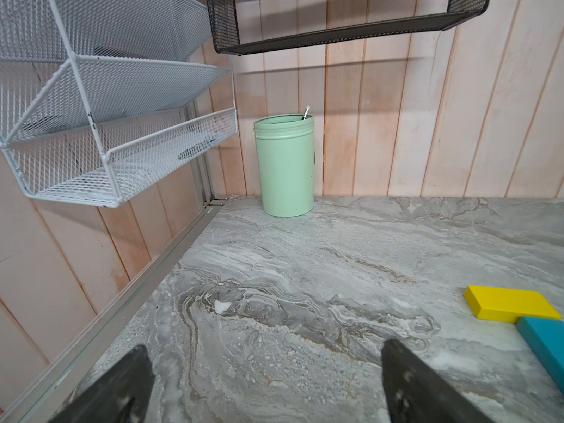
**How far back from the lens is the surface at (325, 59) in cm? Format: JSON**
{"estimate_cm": 45.2}

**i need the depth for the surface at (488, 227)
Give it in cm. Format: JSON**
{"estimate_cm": 38.1}

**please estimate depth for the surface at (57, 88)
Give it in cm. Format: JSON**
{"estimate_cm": 19.0}

